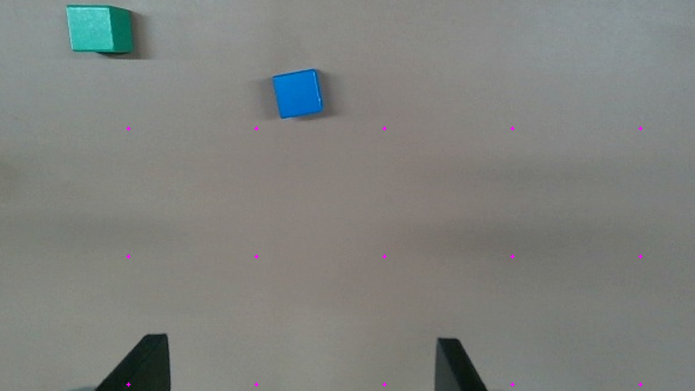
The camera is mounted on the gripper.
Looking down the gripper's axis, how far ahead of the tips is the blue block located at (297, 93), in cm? 37.3
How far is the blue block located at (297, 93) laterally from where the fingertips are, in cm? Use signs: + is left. 3.1
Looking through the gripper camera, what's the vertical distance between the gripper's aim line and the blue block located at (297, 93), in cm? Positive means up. 12.0
